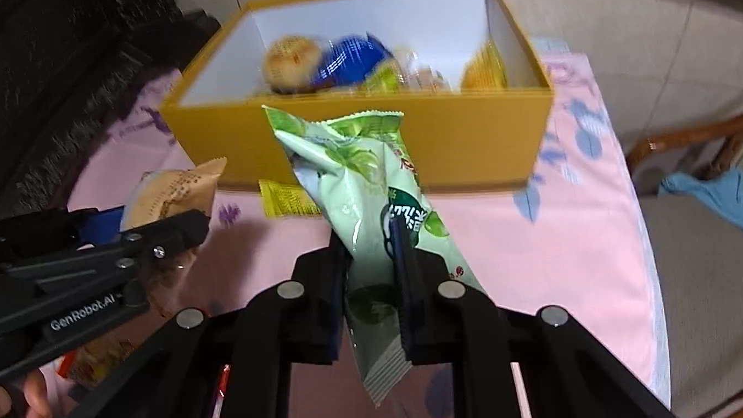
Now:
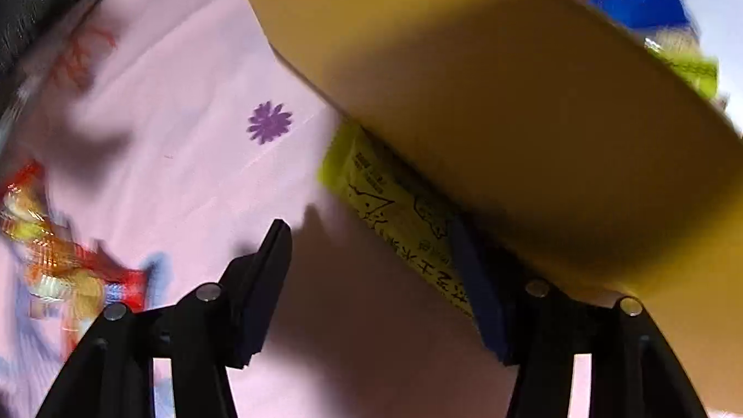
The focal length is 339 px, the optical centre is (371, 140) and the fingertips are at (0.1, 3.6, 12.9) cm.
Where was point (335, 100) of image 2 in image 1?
[253, 183]
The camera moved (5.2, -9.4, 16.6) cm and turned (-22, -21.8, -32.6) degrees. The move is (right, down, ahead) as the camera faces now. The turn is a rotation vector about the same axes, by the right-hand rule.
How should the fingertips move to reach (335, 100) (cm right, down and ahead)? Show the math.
In image 1: (253, 183)
Lens distortion: too large to triangulate
Depth ≈ 16.1 cm
Right of the camera = (x - centre x) * depth / focal length = (335 - 371) * 16.1 / 339 = -1.7 cm
Down from the camera = (y - centre y) * depth / focal length = (100 - 140) * 16.1 / 339 = -1.9 cm
Offset = (right, down, depth) - fingertips = (-1.7, -1.9, 16.1) - (0.1, 3.6, 12.9) = (-1.8, -5.5, 3.2) cm
Between the fingers? no
